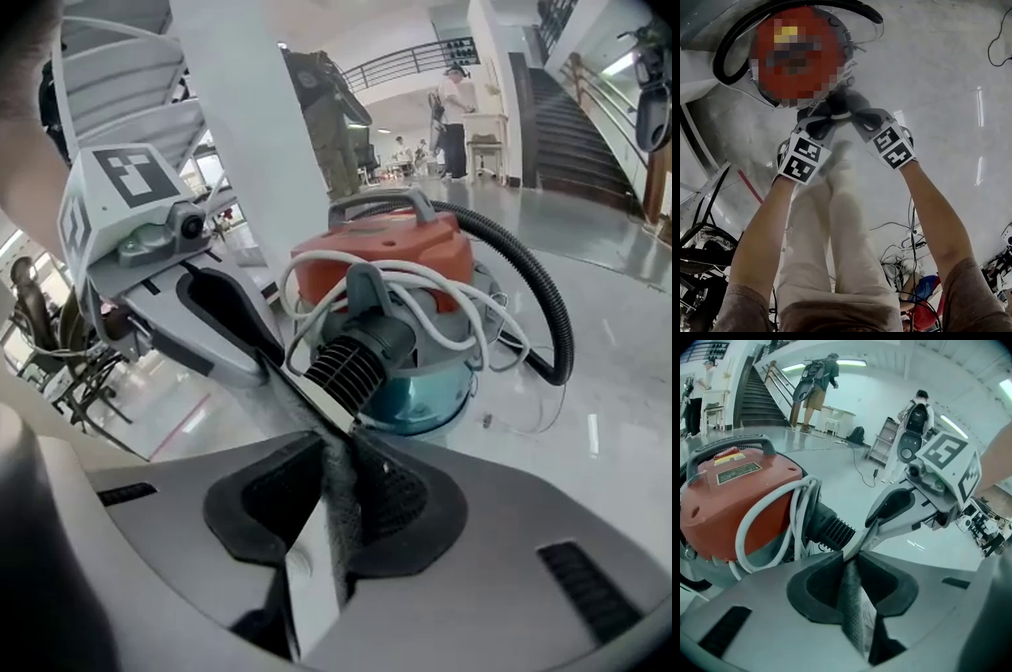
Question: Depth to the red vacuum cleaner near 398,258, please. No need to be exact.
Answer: Roughly 155mm from the viewpoint.

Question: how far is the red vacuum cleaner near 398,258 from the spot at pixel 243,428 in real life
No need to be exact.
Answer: 648mm

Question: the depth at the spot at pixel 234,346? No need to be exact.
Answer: Around 123mm.

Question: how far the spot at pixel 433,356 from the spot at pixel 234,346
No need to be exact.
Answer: roughly 174mm

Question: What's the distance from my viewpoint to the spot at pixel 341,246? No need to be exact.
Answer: 181mm or so.

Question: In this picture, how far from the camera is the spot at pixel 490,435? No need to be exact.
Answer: It's about 353mm away.

